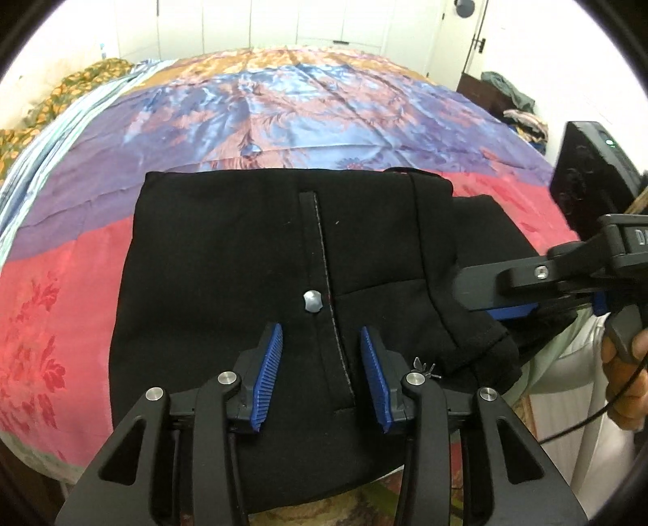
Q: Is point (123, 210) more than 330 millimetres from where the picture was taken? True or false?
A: false
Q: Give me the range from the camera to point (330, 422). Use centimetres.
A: The estimated depth of point (330, 422) from the camera is 10.9 centimetres.
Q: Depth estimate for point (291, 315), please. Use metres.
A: The distance from the camera to point (291, 315) is 0.133 metres.
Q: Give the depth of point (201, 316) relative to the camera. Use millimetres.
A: The distance from the camera to point (201, 316) is 133 millimetres.
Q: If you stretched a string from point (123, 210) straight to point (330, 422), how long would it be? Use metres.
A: The real-world distance between point (123, 210) and point (330, 422) is approximately 0.287 metres.
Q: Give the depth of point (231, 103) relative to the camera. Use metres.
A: From the lens, point (231, 103) is about 0.381 metres away.
